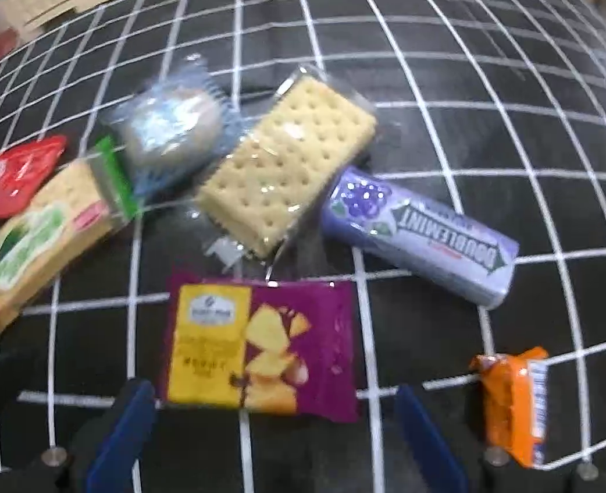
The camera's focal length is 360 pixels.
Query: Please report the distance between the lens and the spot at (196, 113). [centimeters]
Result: 16.2 centimeters
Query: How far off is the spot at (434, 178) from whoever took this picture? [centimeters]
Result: 16.0 centimeters
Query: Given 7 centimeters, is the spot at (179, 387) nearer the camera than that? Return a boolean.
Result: false
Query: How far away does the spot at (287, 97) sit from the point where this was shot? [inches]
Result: 6.1 inches
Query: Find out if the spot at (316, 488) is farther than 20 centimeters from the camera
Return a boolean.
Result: false
